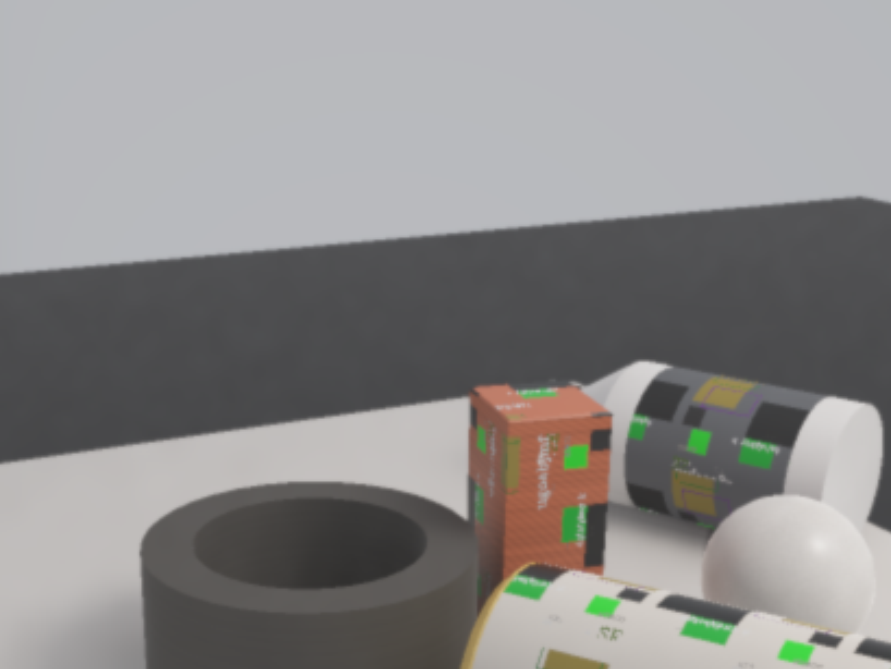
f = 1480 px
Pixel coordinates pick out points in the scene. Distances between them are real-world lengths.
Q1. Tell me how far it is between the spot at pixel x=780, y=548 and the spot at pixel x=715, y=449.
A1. 111 mm.

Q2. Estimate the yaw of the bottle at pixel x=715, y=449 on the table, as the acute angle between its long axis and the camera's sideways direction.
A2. 36°.

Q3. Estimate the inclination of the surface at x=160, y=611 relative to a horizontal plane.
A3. 90°.

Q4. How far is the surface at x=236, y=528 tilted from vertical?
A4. 0°.

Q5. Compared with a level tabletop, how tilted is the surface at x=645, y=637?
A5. 26°.

